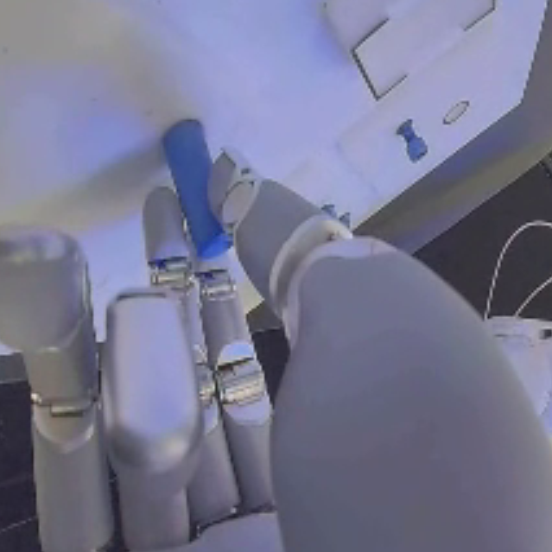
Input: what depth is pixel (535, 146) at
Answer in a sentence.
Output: It's roughly 18 in from the lens.
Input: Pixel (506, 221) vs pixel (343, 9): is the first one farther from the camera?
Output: yes
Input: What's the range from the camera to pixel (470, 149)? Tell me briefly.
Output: Maybe 13 in.
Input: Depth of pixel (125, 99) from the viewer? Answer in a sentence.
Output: The camera is 4 in from pixel (125, 99).
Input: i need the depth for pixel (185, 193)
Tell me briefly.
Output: Somewhere near 5 in.
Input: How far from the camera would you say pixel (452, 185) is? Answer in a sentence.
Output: The depth is 16 in.
